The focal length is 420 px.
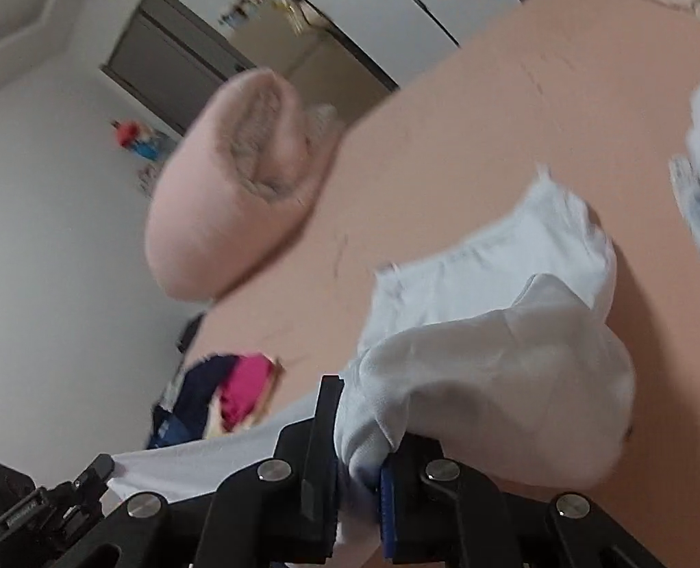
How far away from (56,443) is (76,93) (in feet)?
7.639

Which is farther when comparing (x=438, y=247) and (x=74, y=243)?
(x=74, y=243)

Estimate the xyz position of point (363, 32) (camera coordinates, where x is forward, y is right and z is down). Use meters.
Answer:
(1.717, 0.056, -1.162)

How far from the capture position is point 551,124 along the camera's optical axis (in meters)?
0.514

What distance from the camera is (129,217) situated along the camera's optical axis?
7.827 feet

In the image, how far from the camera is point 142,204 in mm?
2481

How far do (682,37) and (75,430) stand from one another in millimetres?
2483

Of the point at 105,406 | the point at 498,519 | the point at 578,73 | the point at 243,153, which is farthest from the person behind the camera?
the point at 105,406

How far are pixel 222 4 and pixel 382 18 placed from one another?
1.122 m

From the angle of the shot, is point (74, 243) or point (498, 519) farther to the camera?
point (74, 243)

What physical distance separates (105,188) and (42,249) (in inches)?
24.12

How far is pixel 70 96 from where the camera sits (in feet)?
7.603

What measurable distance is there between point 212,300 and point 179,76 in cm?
200.0

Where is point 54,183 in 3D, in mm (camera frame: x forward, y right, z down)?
(2073, -1803, -595)

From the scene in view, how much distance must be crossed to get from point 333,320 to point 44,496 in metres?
0.486

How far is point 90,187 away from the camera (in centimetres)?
225.3

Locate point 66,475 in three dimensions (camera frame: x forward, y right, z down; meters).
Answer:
(1.568, -1.382, 0.936)

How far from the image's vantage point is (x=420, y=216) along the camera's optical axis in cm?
64.7

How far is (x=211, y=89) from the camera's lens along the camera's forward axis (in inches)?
99.36

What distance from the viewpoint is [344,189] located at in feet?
3.304

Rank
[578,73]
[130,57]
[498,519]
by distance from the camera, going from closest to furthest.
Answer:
1. [498,519]
2. [578,73]
3. [130,57]

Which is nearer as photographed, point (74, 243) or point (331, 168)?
point (331, 168)

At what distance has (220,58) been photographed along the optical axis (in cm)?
235.1
